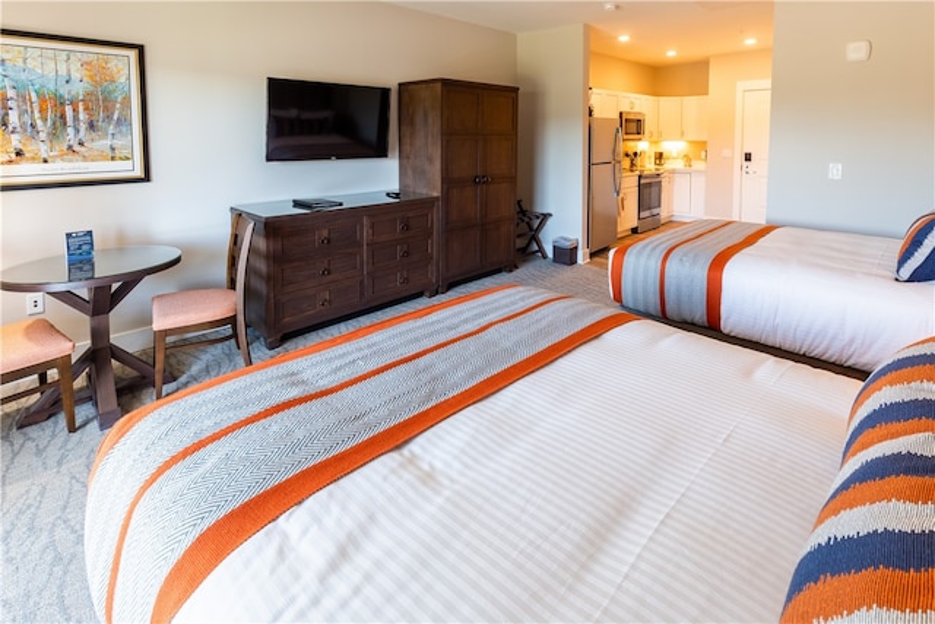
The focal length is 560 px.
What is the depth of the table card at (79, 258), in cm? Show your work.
Endpoints: (79, 230), (81, 280)
Real size ~ 26.8 cm
Size in pixels = sqrt((81 - 79)**2 + (280 - 230)**2) = 50 px
Depth = focal length * real size / size in pixels = 560 * 26.8 / 50 = 300.2 cm
